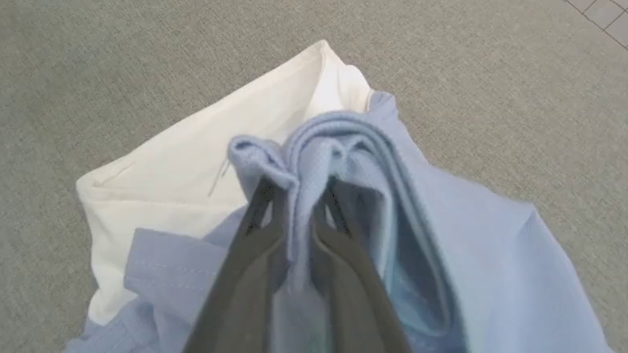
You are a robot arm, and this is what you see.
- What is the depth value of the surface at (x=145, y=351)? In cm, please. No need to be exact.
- 18 centimeters
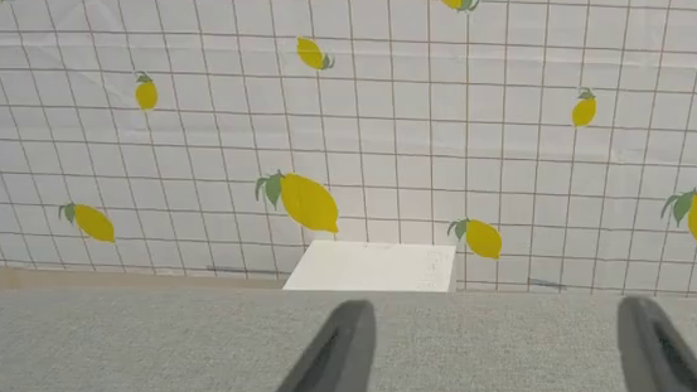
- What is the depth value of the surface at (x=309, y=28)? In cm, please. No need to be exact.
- 79 centimeters
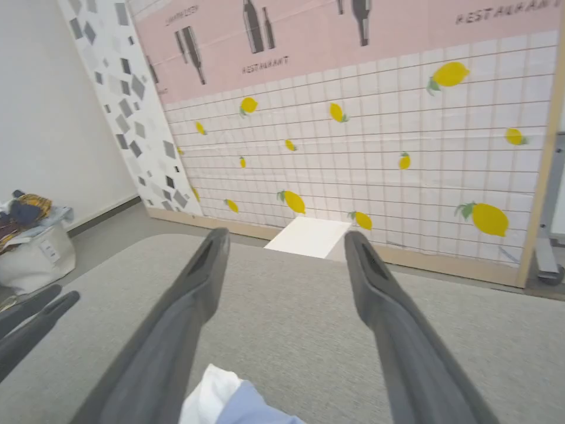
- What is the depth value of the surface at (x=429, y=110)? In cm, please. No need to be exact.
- 64 centimeters
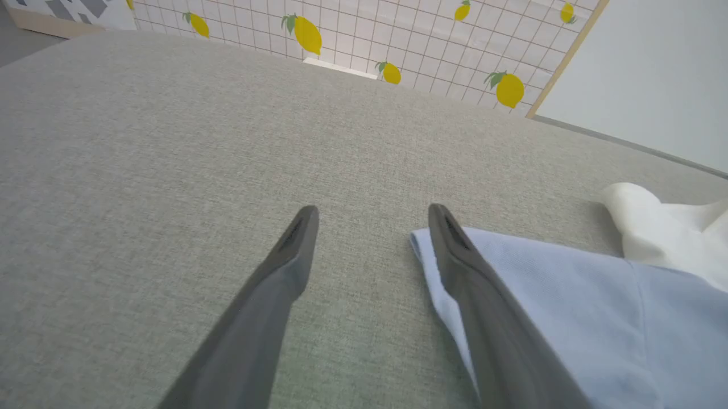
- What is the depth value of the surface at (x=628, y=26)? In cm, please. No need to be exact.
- 70 centimeters
